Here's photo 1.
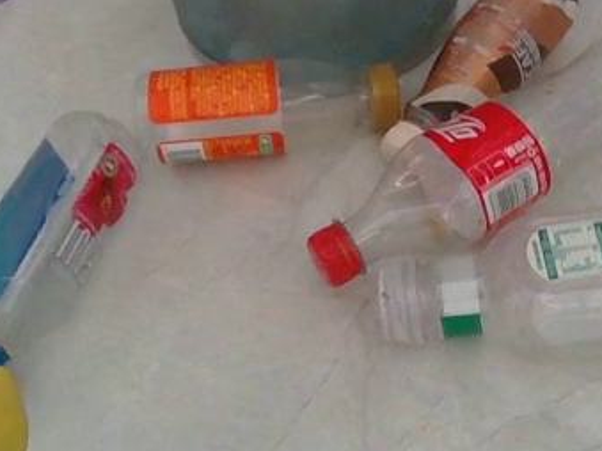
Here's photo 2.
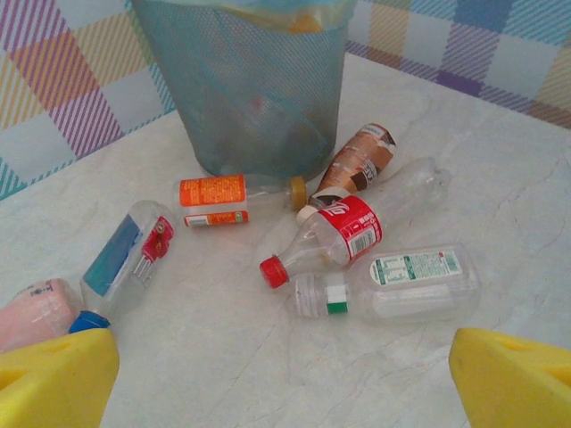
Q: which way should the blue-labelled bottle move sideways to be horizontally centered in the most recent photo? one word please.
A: right
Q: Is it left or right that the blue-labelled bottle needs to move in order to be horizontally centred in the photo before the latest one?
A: right
